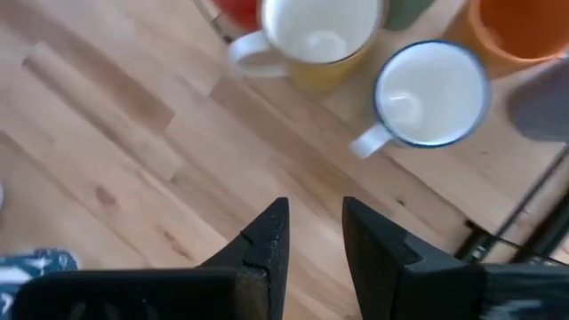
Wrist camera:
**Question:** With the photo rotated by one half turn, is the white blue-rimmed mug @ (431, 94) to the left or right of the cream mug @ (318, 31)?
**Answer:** left

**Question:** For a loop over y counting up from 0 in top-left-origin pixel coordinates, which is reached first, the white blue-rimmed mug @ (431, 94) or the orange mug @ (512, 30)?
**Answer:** the orange mug

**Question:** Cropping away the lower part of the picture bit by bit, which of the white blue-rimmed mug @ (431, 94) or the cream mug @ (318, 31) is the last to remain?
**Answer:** the cream mug

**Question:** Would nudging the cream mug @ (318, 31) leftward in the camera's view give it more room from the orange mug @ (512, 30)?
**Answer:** yes

